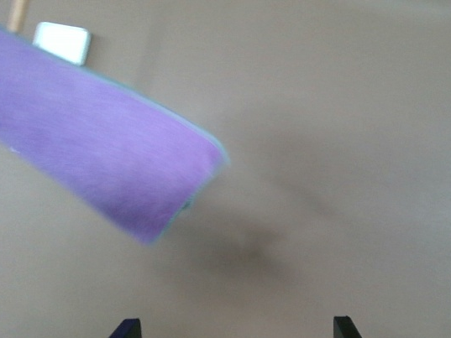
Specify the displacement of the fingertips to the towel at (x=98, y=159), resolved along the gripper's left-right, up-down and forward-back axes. Left by 9.6 centimetres, up by 8.2 centimetres, forward by 6.3 centimetres
